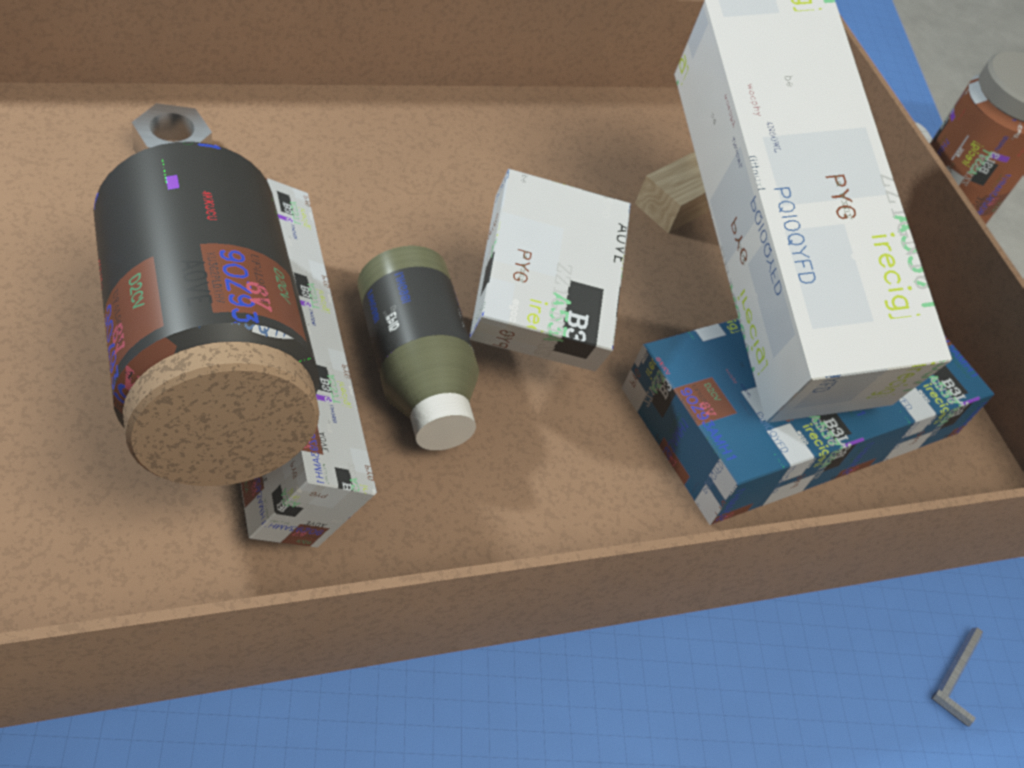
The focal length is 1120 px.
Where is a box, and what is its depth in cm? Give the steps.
Position in the image: (806, 210)
Edge pixels: (714, 224), (891, 178)
Apparent size = √((891 − 714)² + (224 − 178)²) = 183 px
Physical size ≈ 9.4 cm
Depth = focal length × physical size / apparent size = 1120 × 9.4 / 183 = 57.5 cm
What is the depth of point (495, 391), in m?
0.602
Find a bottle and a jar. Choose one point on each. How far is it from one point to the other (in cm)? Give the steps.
Bottle: at (420, 343), depth ≈ 54.8 cm
Jar: at (202, 317), depth ≈ 42.6 cm
Gap in the image plane ≈ 7.3 cm
Depth gap = 54.8 − 42.6 = 12.2 cm
Distance = √(gap in the image plane² + depth gap²) = √(7.3² + 12.2²) = 14.2 cm
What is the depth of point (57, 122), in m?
0.652
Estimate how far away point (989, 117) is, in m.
0.697
